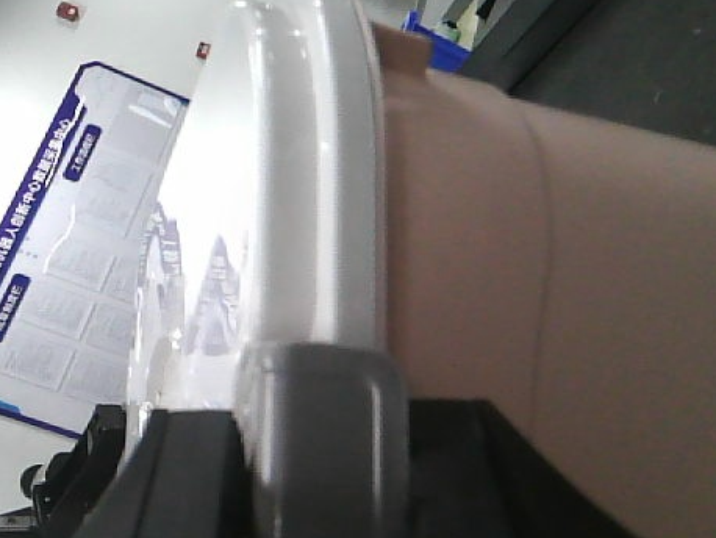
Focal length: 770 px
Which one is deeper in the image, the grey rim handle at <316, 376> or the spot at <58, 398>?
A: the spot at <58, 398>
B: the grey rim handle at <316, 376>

A

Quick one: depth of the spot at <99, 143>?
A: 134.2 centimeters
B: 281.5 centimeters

B

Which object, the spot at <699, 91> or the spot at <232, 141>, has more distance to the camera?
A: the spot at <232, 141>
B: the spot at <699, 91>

B

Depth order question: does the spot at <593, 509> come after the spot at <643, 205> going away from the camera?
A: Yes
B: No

B

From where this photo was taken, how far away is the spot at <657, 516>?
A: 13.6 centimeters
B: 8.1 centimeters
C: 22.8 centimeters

A

